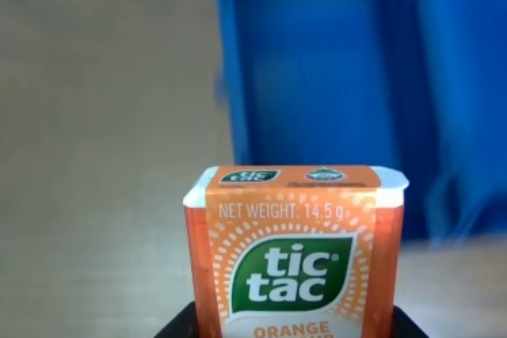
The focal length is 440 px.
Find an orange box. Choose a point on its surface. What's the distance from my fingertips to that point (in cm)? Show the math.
Where the fingertips would meet: pixel (287, 332), depth ≈ 9.6 cm
Orange box: pixel (293, 227), depth ≈ 7.0 cm
Forward = object depth - fingertip depth = 7.0 - 9.6 = -2.6 cm
Right of the fingertips ≈ 0.1 cm
Down from the fingertips ≈ -2.7 cm
Distance = √(forward² + right² + down²) = √((-2.6)² + 0.1² + (-2.7)²) = 3.7 cm
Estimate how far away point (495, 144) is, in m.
0.262
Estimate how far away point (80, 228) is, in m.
0.265
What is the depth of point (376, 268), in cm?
7.2
